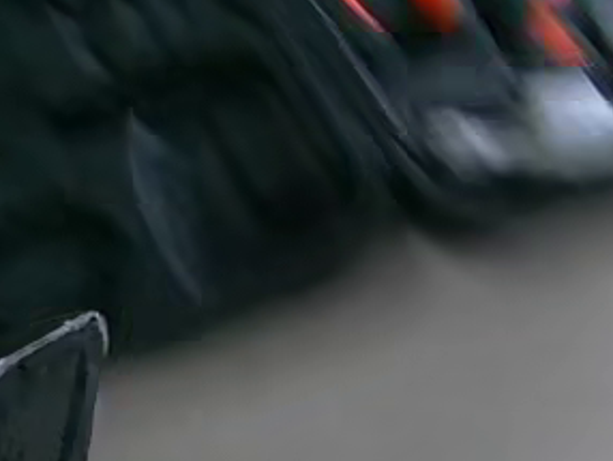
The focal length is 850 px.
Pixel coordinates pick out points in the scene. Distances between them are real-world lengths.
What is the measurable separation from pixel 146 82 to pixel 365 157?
0.289 ft

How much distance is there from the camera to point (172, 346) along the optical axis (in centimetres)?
24.7

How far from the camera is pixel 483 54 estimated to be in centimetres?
28.2

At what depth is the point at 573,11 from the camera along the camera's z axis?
29.7 cm

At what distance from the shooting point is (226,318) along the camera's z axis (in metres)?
0.249

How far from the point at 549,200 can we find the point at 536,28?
2.69 inches

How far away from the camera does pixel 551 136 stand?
26.1 centimetres

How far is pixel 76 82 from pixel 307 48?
0.083m

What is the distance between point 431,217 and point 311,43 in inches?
2.88

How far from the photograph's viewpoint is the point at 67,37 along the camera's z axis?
31.7 centimetres

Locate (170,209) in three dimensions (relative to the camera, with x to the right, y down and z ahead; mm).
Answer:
(-41, -7, 261)

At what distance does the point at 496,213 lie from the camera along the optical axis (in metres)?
0.254

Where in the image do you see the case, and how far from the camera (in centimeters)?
(294, 46), 28.6 centimeters

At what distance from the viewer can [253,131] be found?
27.8cm

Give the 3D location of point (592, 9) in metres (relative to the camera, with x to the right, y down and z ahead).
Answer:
(0.101, -0.078, 0.297)
